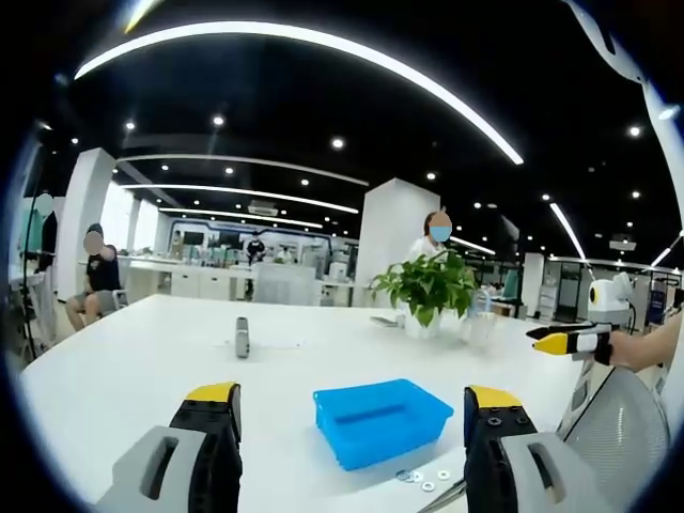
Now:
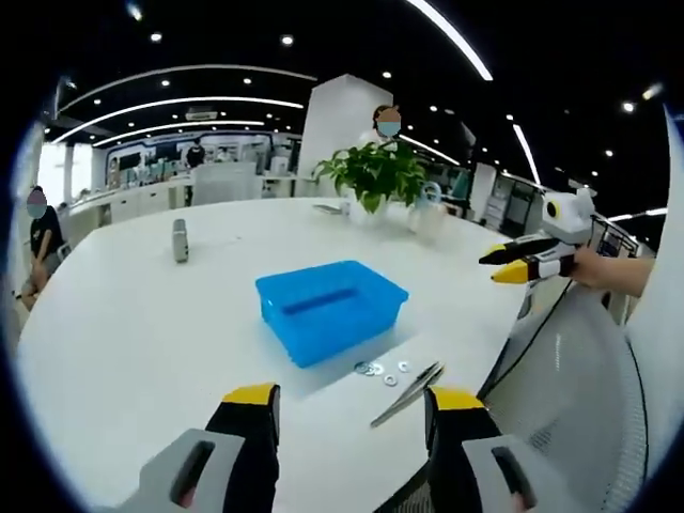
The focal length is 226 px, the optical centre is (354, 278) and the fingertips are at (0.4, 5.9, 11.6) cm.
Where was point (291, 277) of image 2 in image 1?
[347, 392]
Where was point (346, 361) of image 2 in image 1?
[389, 468]
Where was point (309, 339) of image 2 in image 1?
[358, 448]
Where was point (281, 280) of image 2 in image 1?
[338, 394]
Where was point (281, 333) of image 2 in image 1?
[332, 440]
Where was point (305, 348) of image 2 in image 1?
[352, 455]
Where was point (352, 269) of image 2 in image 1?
[403, 387]
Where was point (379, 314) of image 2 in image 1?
[425, 428]
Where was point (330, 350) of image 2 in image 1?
[376, 457]
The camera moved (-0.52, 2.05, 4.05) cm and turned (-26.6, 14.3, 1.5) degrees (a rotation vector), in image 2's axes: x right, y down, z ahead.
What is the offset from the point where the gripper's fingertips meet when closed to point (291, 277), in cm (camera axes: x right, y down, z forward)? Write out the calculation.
Match in image 1: (347, 392)
Lens distortion: small
Corrected for the turn = (347, 392) rotated by (26.6, -14.3, -1.5) degrees = (293, 281)
Disparity in y = 281 - 277 = 4 px, too small to triangulate
Estimated depth ≈ 29.4 cm
Right of the camera ≈ -8.4 cm
Down from the camera ≈ -0.1 cm
From the fingertips = (right, down, depth) - fingertips = (-8.4, -0.1, 29.4) - (0.4, 5.9, 11.6) = (-8.8, -6.0, 17.8) cm
Is that point where the fingertips would close? no
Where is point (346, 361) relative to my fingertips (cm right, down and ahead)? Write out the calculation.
Match in image 1: (389, 468)
Lens distortion: too large to triangulate
Estimated depth ≈ 24.6 cm
Right of the camera ≈ -0.8 cm
Down from the camera ≈ 9.6 cm
From the fingertips = (right, down, depth) - fingertips = (-0.8, 9.6, 24.6) - (0.4, 5.9, 11.6) = (-1.2, 3.7, 13.0) cm
Is that point where the fingertips would close? no
